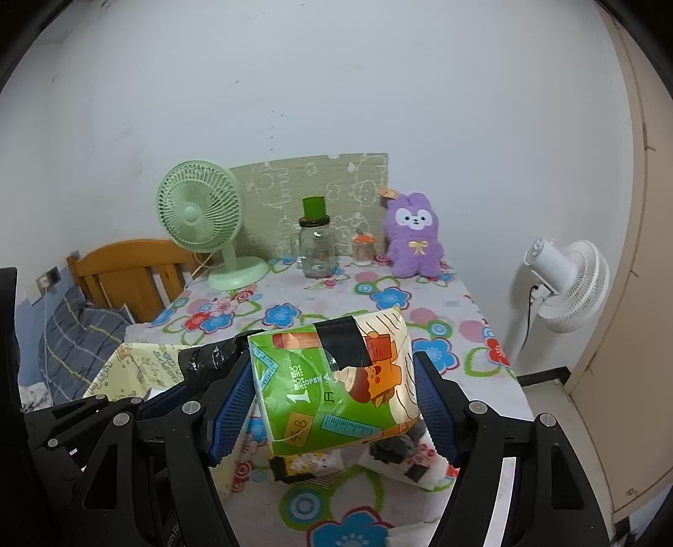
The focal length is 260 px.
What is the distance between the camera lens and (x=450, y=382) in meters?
0.09

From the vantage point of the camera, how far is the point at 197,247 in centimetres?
52.9

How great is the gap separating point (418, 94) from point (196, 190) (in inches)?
22.94

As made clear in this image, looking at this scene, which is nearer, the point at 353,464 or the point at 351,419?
the point at 351,419

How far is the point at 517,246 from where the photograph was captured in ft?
2.20

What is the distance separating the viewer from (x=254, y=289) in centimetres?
60.0

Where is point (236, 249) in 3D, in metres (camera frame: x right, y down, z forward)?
(-0.304, -0.122, 0.762)

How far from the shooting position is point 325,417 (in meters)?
0.10

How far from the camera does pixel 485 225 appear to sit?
656 millimetres

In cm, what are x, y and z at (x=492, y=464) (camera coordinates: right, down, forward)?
(4.1, 4.6, 4.7)

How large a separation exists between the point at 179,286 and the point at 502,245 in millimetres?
1093

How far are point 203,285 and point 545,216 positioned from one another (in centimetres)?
106.3

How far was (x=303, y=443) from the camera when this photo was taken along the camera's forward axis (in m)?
0.09

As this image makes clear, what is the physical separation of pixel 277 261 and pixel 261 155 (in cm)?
31.0

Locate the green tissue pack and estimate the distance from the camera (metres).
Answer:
(332, 381), 0.101 metres

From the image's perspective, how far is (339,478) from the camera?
0.22 metres

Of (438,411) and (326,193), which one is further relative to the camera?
(326,193)

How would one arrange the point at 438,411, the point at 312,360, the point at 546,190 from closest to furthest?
the point at 438,411, the point at 312,360, the point at 546,190
